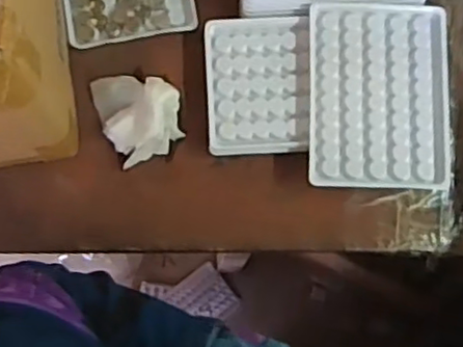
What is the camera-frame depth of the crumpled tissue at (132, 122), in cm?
46.9
